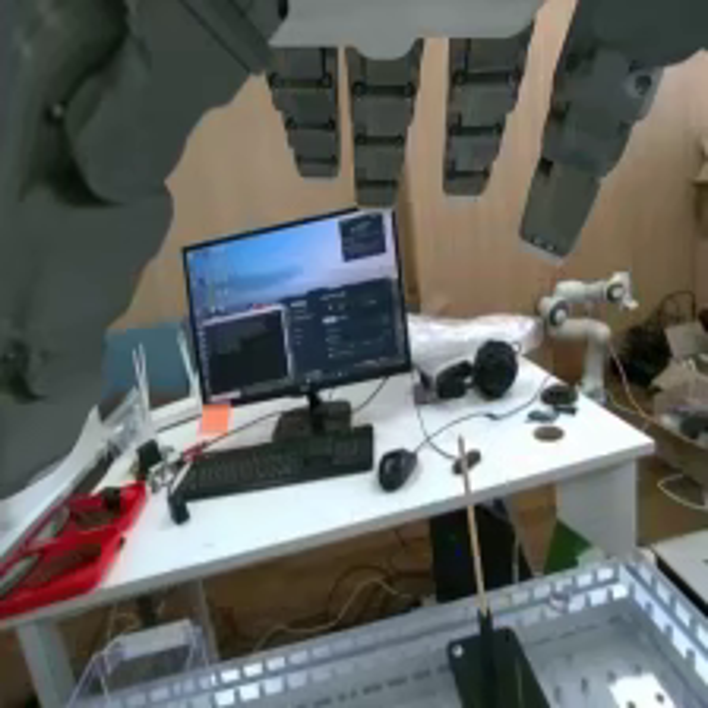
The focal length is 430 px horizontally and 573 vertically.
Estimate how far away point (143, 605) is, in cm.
151.6
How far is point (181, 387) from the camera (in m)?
2.463
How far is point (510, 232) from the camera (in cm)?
265.6
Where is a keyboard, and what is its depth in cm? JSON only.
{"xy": [282, 463], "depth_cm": 95.7}
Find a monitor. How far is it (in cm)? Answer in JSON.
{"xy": [298, 308], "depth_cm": 108.3}
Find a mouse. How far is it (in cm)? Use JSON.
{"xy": [396, 469], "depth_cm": 82.4}
